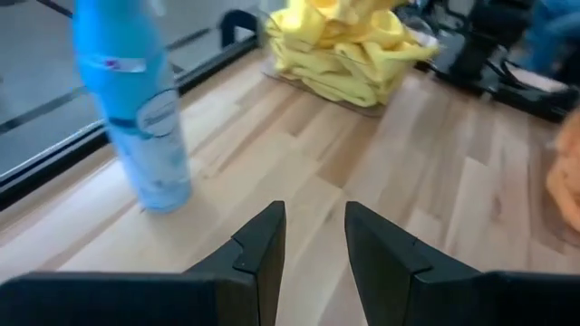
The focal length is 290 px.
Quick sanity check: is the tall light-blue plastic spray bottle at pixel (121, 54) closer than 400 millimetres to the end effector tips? yes
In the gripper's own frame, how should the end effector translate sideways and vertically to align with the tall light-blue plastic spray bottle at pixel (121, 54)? left: 117 millimetres, up: 59 millimetres
